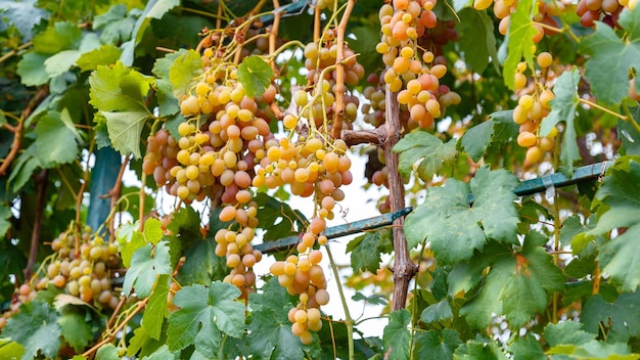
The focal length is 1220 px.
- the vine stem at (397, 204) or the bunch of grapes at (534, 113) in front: The bunch of grapes
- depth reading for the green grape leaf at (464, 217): 137cm
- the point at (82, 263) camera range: 194cm
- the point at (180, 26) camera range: 198cm
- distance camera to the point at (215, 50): 177cm
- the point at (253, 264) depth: 159cm
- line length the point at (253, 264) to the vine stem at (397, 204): 20cm
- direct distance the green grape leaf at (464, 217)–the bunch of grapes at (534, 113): 14cm
